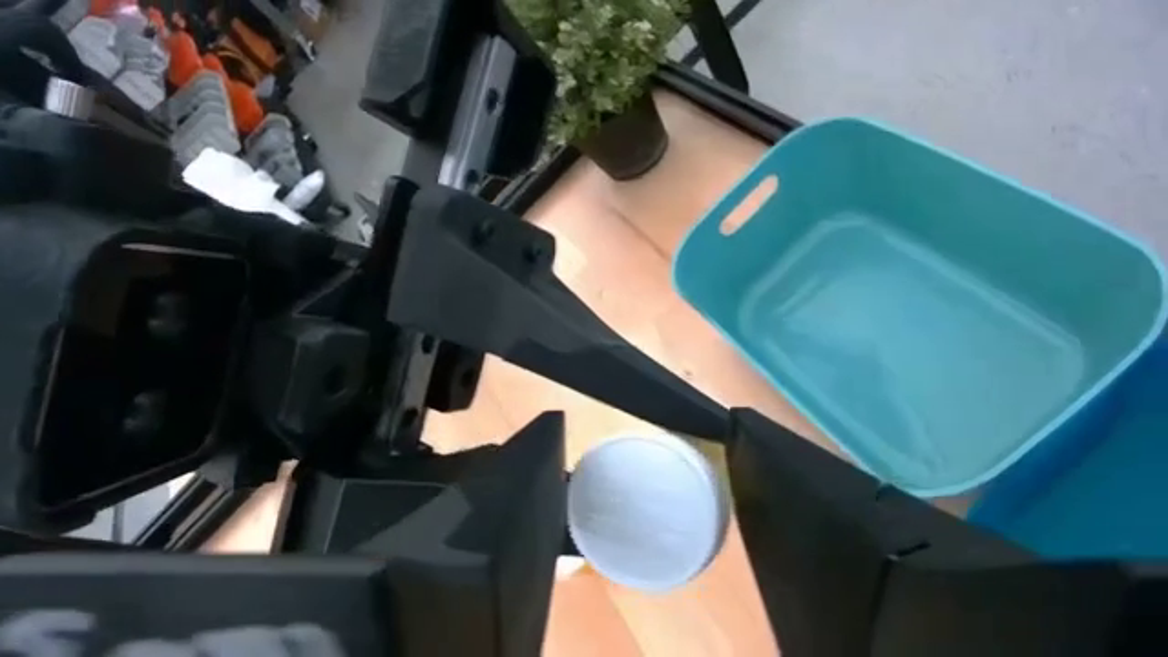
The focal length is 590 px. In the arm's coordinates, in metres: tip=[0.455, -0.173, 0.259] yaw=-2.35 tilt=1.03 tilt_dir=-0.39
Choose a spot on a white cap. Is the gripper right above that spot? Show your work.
White cap: at (646, 499)
Where the gripper would land: (665, 447)
Gap right in the image ≈ 0.003 m
Gap up in the image ≈ -0.015 m
Image right, in the arm's axes = (cos(yaw), sin(yaw)) = (cos(-2.35), sin(-2.35)) = (-0.703, -0.711)
Image up, in the arm's axes = (-sin(yaw), cos(yaw)) = (0.711, -0.703)
Move = gap right × image right + gap up × image up = 0.003 × (-0.703, -0.711) + (-0.015) × (0.711, -0.703) = (-0.013, 0.008) m
Target = tip + move = (0.455, -0.173) + (-0.013, 0.008) = (0.442, -0.165) m
Length of the move = √((-0.013)² + 0.008²) = 0.015 m
Lined up (within 0.02 m)? 0.015 < 0.02, so yes
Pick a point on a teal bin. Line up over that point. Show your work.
Teal bin: at (938, 307)
Where the gripper would land: (665, 447)
Gap right in the image ≈ 0.068 m
Gap up in the image ≈ 0.149 m
Image right, in the arm's axes = (cos(yaw), sin(yaw)) = (cos(-2.35), sin(-2.35)) = (-0.703, -0.711)
Image up, in the arm's axes = (-sin(yaw), cos(yaw)) = (0.711, -0.703)
Move = gap right × image right + gap up × image up = 0.068 × (-0.703, -0.711) + 0.149 × (0.711, -0.703) = (0.058, -0.153) m
Target = tip + move = (0.455, -0.173) + (0.058, -0.153) = (0.513, -0.326) m
Length of the move = √(0.058² + (-0.153)²) = 0.164 m
Already lined up (within 0.02 m)? 0.164 ≥ 0.02, so no
